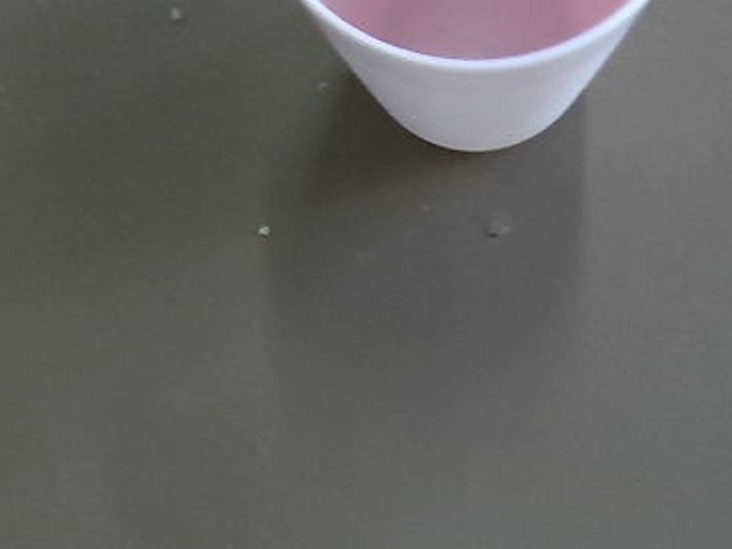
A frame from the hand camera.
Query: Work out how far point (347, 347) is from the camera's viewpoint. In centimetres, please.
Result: Around 23.4 cm
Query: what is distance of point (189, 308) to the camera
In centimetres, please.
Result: Around 24.1 cm
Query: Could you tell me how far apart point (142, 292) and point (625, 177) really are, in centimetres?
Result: Around 12.5 cm
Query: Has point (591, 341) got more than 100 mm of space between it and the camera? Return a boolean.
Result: True
